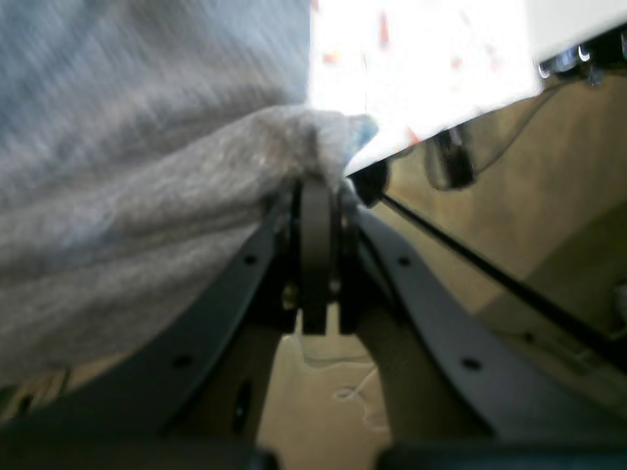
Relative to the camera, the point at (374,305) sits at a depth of 3.3 inches.
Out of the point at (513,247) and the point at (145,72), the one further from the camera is the point at (513,247).
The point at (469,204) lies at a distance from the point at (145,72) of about 41.5 inches.
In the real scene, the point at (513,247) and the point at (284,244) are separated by 48.8 inches, point to point.
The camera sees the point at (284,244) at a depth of 3.6 inches.
